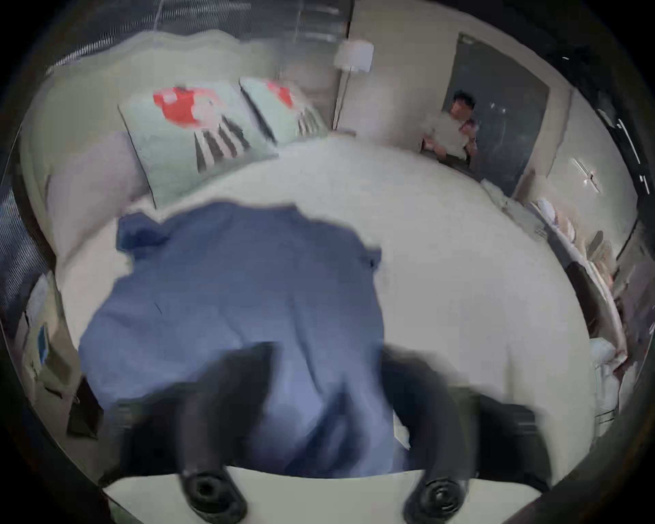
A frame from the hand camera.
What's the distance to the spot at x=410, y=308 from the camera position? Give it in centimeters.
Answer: approx. 23.6 cm
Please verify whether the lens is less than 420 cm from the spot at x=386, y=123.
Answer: yes
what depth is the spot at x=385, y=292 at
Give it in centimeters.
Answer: approx. 24.9 cm
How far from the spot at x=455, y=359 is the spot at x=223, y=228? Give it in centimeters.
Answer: approx. 38.8 cm
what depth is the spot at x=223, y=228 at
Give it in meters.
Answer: approx. 0.289 m
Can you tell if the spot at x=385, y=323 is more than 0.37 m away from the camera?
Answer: no
